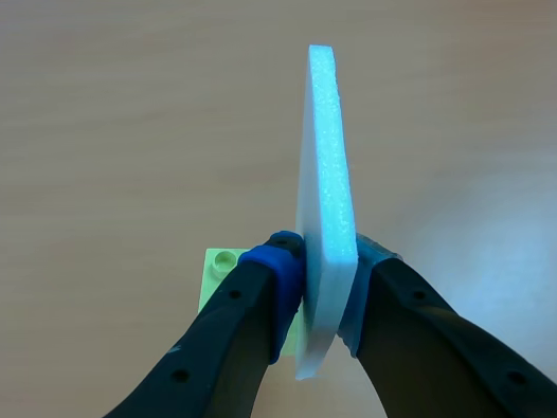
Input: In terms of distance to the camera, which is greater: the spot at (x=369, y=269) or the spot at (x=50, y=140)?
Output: spot at (x=50, y=140)
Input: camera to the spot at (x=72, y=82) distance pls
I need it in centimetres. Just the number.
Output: 32.7
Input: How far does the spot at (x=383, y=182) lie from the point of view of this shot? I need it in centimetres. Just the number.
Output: 23.8
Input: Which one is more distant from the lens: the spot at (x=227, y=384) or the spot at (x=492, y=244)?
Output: spot at (x=492, y=244)
